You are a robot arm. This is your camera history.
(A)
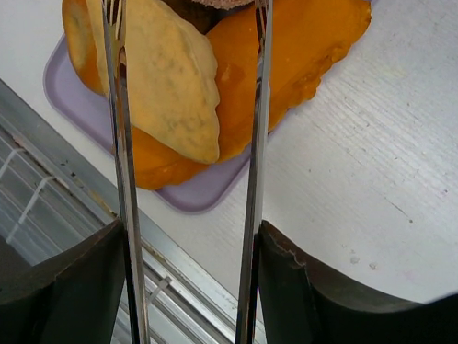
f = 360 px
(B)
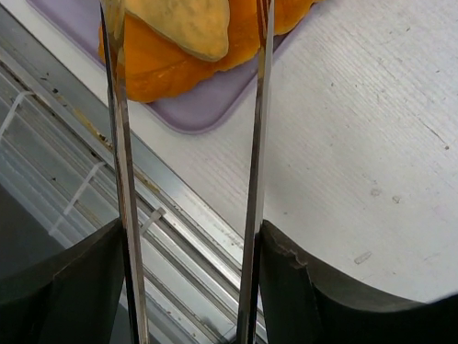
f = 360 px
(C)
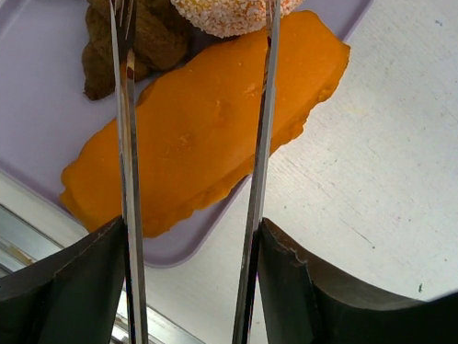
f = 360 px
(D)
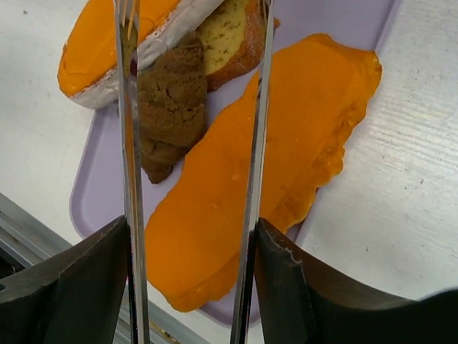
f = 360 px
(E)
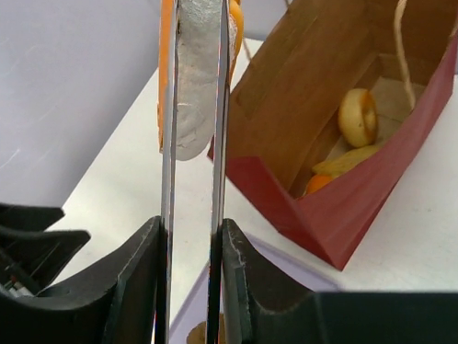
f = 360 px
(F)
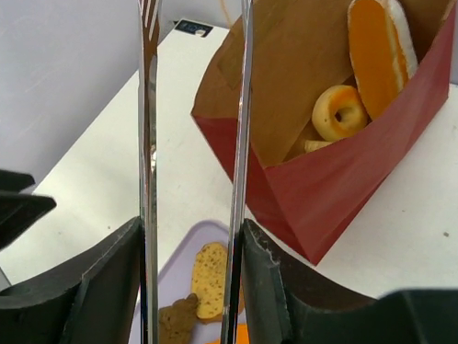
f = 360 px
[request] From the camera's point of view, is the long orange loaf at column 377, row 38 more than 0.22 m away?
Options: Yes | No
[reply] Yes
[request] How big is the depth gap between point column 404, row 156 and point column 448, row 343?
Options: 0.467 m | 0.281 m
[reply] 0.467 m
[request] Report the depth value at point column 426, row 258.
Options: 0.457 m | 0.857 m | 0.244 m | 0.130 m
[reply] 0.457 m
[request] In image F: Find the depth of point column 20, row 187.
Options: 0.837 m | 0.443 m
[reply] 0.443 m
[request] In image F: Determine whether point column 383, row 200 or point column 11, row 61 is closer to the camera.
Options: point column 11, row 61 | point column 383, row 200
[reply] point column 383, row 200
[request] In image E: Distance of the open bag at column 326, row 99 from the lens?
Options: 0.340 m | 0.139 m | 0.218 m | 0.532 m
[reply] 0.532 m
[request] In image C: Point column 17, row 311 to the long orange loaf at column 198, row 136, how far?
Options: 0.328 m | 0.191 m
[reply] 0.191 m
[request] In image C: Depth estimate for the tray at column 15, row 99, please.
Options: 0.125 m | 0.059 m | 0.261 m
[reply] 0.261 m
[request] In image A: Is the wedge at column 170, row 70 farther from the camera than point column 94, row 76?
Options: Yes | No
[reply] No
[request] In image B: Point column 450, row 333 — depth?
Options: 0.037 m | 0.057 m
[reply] 0.037 m
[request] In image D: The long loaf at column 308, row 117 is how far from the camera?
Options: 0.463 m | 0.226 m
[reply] 0.226 m
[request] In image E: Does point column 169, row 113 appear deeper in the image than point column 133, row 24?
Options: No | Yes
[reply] No
